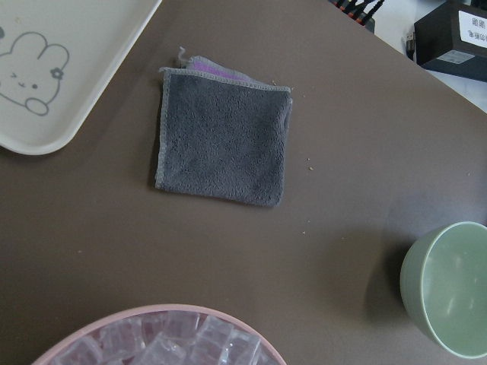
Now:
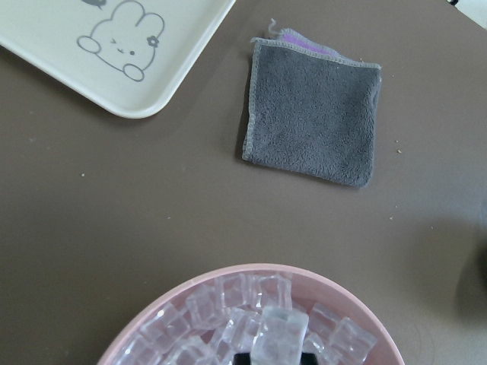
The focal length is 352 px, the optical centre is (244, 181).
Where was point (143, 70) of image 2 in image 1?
[47, 103]
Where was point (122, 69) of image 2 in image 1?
[24, 104]
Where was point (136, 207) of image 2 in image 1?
[46, 243]
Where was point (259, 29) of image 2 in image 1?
[169, 55]
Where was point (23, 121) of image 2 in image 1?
out of view
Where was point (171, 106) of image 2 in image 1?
[79, 138]
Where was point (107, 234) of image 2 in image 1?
[16, 273]
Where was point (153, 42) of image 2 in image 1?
[57, 74]
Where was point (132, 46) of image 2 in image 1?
[35, 80]
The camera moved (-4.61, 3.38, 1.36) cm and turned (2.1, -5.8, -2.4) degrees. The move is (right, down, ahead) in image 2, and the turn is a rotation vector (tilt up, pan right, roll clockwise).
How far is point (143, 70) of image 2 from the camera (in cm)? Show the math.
In image 1: (47, 103)
Lens distortion: small
Corrected for the turn = (47, 103) rotated by (-2.1, 5.8, 2.4) degrees = (96, 113)
Disparity in x = 96 - 143 = -47 px
Pixels from centre = 96 - 244 = -148 px
Depth = (focal length * move right - pixels from centre * move ahead) / disparity = (352 * (-4.61) - (-148) * 1.36) / (-47) = (-1622.72 - (-201.28)) / (-47) = -1421.44 / (-47) = 30.2 cm
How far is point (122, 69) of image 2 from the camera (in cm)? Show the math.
In image 1: (24, 104)
Lens distortion: small
Corrected for the turn = (24, 104) rotated by (-2.1, 5.8, 2.4) degrees = (75, 113)
Disparity in x = 75 - 122 = -47 px
Pixels from centre = 75 - 244 = -169 px
Depth = (focal length * move right - pixels from centre * move ahead) / disparity = (352 * (-4.61) - (-169) * 1.36) / (-47) = (-1622.72 - (-229.84)) / (-47) = -1392.88 / (-47) = 29.6 cm
